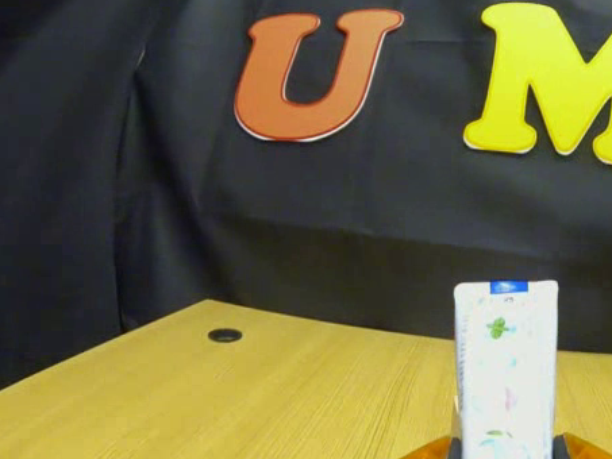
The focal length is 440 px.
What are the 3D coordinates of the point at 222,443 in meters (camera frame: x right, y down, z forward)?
(-0.097, 0.206, 0.348)

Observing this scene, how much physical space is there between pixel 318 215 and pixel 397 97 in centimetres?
23.2

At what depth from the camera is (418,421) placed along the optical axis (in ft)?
1.241

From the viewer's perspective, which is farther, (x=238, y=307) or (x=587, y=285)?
(x=238, y=307)

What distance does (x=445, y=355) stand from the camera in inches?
21.14

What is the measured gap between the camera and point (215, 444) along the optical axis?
34.5 centimetres

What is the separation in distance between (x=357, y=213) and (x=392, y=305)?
16.3cm

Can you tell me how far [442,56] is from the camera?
1.957 ft

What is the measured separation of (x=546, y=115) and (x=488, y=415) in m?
0.557

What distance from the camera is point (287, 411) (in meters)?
0.408

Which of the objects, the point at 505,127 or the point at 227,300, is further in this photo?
the point at 227,300

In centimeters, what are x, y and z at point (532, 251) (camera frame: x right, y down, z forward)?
(31.1, 3.3, 53.4)

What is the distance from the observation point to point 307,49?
68.8cm

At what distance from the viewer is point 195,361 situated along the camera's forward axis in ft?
1.705

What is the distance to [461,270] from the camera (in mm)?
578

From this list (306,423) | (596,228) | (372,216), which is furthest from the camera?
(372,216)

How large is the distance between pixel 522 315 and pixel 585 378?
439 millimetres
